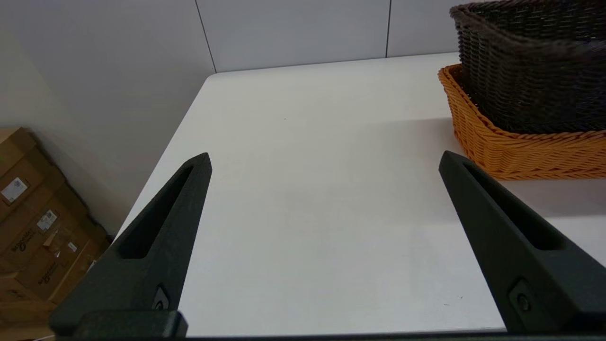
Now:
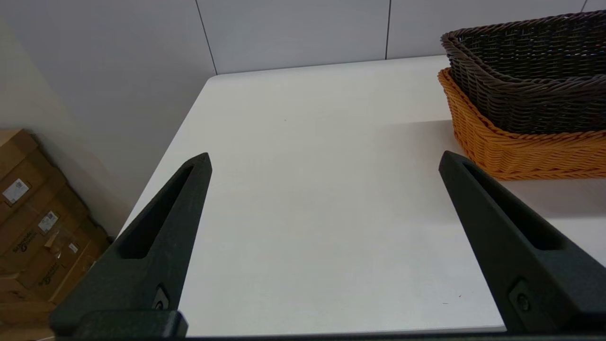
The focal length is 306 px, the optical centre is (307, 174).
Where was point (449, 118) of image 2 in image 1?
[448, 117]
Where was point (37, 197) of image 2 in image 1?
[35, 196]
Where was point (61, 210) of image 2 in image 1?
[60, 209]
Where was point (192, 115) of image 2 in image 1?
[191, 114]
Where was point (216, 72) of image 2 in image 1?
[215, 70]
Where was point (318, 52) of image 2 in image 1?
[317, 50]
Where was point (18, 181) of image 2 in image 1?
[16, 179]
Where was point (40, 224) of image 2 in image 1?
[39, 223]
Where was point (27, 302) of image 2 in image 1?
[26, 301]
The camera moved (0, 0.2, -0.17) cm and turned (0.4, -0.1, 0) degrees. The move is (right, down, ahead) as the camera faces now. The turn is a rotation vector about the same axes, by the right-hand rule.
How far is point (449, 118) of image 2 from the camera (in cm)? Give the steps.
In image 1: (448, 117)
Lens distortion: small
Corrected for the turn = (448, 117) rotated by (-0.4, 0.1, 0) degrees = (448, 119)
Shift in x = 448 − 449 = -1 px, too small to triangulate
Depth by eye ≈ 49.8 cm
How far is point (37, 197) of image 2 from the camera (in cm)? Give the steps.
In image 1: (35, 196)
Lens distortion: small
Corrected for the turn = (35, 196) rotated by (-0.4, 0.1, 0) degrees = (36, 198)
Shift in x = 36 − 37 = -1 px, too small to triangulate
Depth by eye ≈ 85.1 cm
